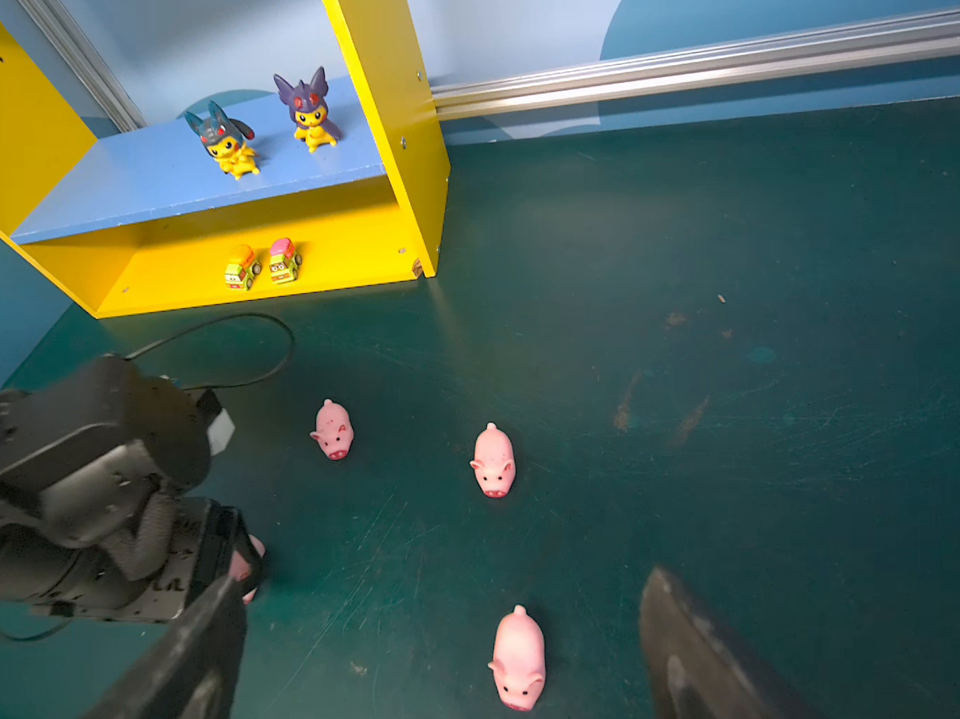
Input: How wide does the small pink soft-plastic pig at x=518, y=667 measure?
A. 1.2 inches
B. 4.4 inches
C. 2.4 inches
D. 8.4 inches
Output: A
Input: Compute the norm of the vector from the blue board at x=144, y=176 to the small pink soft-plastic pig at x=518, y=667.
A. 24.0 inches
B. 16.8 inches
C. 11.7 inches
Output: A
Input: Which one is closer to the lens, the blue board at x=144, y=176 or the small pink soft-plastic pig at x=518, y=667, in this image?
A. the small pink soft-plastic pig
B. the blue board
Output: A
